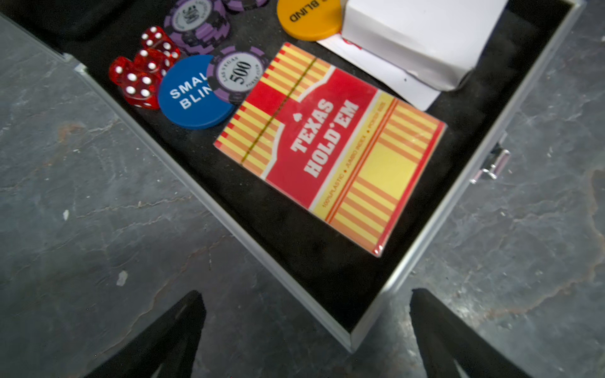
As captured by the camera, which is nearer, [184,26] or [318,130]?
[318,130]

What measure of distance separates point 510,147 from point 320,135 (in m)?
0.124

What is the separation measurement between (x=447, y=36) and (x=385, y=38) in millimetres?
30

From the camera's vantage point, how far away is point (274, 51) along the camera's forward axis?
0.435ft

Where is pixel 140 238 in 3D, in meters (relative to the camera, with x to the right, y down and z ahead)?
(-0.104, 0.032, 0.132)

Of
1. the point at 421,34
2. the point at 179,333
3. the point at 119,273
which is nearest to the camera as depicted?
the point at 179,333

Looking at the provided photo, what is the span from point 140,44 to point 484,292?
24.7 centimetres

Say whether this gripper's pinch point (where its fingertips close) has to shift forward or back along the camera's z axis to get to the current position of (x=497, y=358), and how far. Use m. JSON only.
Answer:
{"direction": "back", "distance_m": 0.036}

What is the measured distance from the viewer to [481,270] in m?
0.116

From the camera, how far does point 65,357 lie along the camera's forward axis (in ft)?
0.397

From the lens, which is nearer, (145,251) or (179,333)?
(179,333)

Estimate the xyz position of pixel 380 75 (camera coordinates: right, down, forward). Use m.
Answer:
(0.045, -0.061, 0.127)

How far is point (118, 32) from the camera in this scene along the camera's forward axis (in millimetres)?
131

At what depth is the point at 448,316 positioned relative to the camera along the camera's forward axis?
0.075m

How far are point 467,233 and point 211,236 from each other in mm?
150

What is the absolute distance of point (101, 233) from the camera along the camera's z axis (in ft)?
0.442

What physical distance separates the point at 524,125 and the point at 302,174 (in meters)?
0.147

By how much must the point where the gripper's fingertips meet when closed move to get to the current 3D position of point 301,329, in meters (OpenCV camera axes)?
(-0.002, 0.024, 0.021)

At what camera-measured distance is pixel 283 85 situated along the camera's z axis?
10.7 cm

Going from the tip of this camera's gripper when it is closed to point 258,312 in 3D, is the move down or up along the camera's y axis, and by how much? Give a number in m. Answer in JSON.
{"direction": "down", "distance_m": 0.018}

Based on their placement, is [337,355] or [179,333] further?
[337,355]

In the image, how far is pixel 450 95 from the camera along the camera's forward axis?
0.406 ft

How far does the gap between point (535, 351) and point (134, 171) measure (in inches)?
9.86

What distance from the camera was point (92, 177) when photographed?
144 mm

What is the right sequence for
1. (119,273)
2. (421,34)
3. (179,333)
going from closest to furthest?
(179,333) < (421,34) < (119,273)

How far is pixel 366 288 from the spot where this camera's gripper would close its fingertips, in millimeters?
31

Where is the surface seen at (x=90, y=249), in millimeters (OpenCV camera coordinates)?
(-135, 39, 133)
